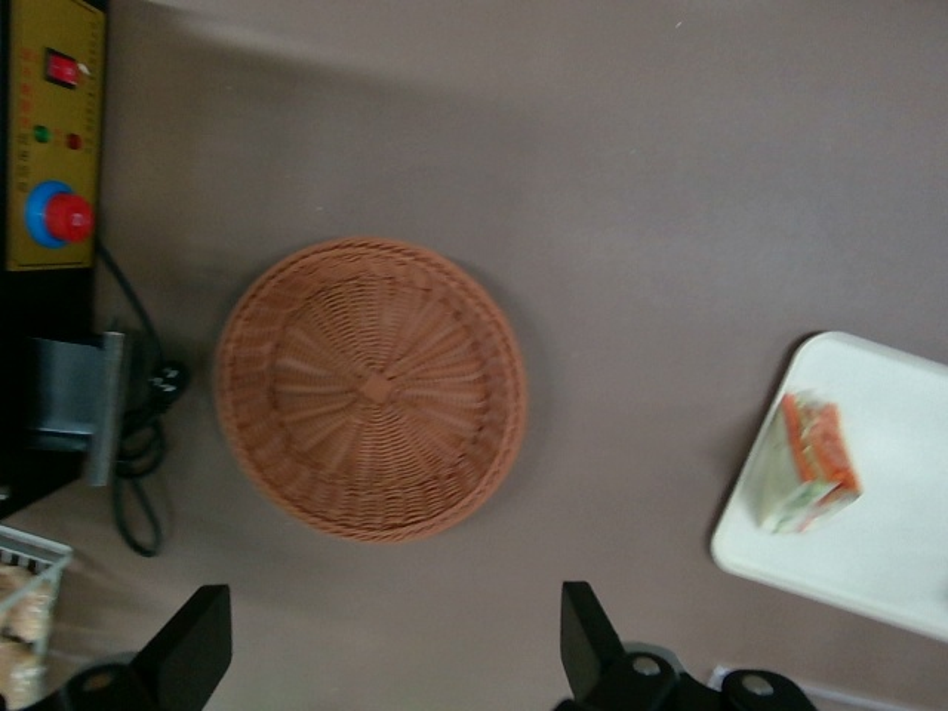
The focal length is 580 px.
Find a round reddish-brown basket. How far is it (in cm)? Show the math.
Location: (374, 384)
Edge pixels: (217, 389), (525, 389)
Size in pixels = 525 − 217 = 308 px
True size ≈ 29.0 cm
Depth = focal length × true size / size in pixels = 580 × 29.0 / 308 = 54.6 cm
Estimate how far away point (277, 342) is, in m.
0.566
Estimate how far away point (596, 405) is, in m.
0.580
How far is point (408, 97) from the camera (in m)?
0.531
